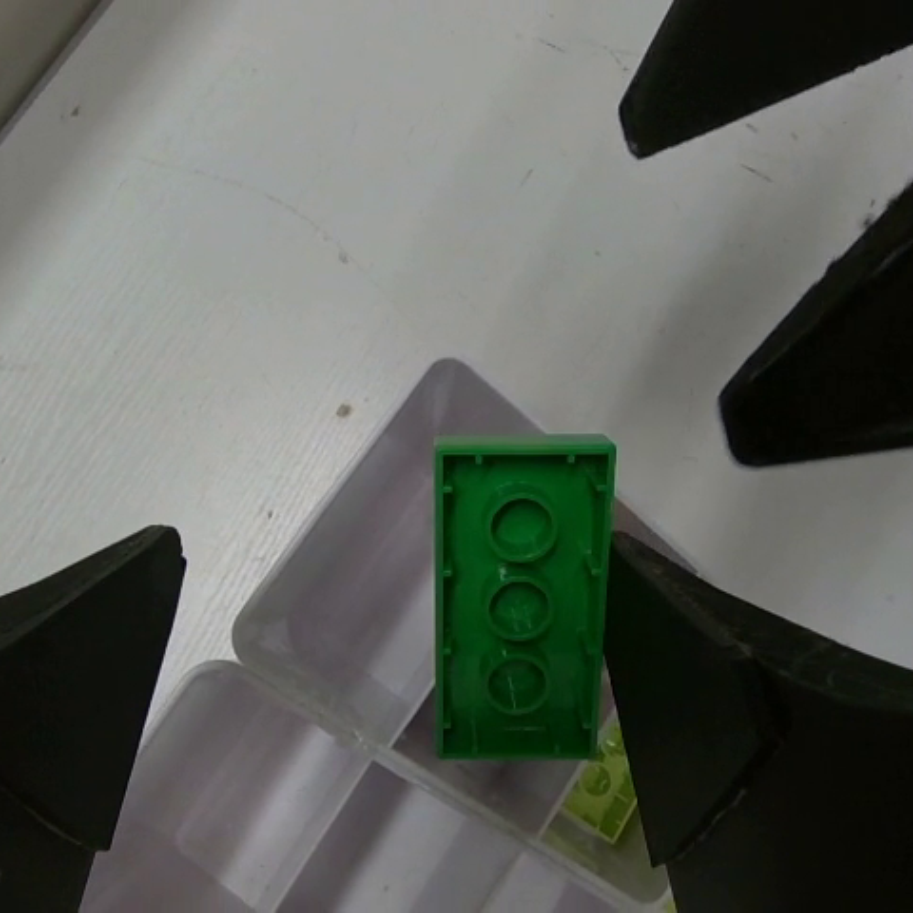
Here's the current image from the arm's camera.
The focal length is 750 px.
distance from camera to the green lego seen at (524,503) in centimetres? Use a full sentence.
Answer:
The picture puts the green lego seen at (524,503) at a depth of 13.3 centimeters.
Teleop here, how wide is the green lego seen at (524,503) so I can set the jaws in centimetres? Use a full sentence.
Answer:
The real-world width of the green lego seen at (524,503) is close to 3.0 centimeters.
